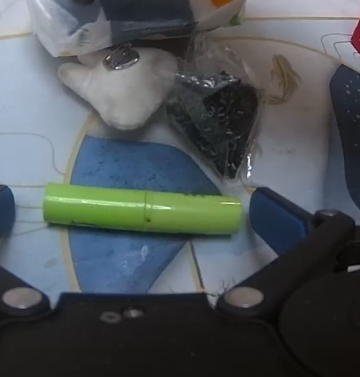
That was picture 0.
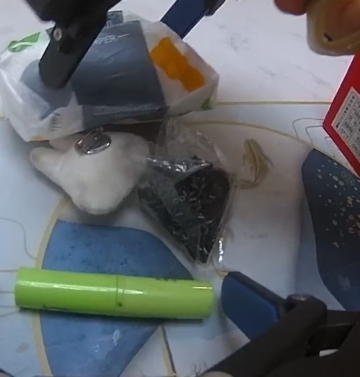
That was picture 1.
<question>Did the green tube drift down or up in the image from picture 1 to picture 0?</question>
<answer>Up.</answer>
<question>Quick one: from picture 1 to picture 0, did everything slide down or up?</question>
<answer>Up.</answer>
